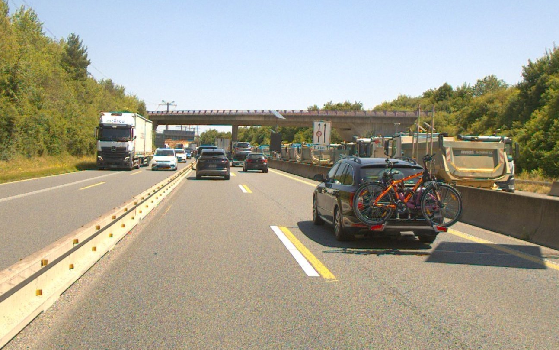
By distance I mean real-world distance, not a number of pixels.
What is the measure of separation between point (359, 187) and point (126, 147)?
39989mm

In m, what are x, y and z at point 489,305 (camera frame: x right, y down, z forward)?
(2.16, 1.27, 7.41)

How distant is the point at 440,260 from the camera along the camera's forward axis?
10.4 meters

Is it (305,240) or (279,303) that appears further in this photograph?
(305,240)

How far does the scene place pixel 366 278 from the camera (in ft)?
28.8

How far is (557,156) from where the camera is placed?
58702mm

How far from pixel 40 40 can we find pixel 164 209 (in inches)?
2364

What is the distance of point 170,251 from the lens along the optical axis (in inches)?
419

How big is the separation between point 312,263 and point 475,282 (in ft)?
7.39

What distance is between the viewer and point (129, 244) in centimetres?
1131

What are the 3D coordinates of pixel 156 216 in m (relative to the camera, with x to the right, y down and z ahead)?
(-2.85, 0.92, 16.07)

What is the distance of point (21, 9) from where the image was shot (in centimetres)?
7177

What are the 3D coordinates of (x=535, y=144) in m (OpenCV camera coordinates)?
(22.75, -2.64, 63.66)

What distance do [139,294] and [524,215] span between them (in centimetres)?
943

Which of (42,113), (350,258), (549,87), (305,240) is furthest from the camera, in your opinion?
(549,87)

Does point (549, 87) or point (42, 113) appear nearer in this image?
point (42, 113)

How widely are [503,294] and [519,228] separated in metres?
6.72

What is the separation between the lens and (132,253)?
10390mm

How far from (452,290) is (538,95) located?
253ft

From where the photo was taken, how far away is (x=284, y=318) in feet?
21.3

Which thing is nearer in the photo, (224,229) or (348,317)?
(348,317)

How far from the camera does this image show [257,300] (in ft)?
23.9

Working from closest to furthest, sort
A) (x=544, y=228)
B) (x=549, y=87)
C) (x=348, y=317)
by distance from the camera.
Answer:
(x=348, y=317) < (x=544, y=228) < (x=549, y=87)
